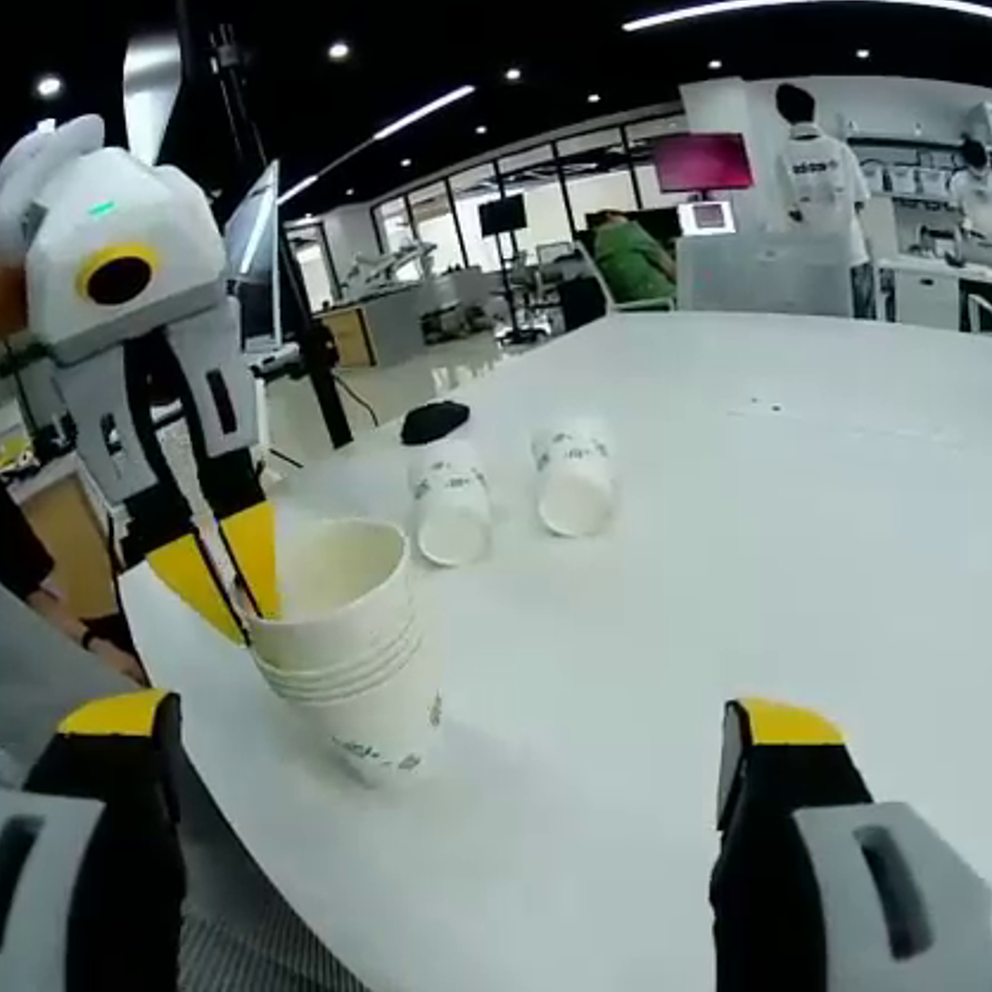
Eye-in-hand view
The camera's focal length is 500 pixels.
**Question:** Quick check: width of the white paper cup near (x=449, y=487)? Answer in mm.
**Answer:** 56

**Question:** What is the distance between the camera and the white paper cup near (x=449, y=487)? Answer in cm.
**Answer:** 36.8

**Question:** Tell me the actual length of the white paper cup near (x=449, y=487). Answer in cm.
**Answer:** 10.1

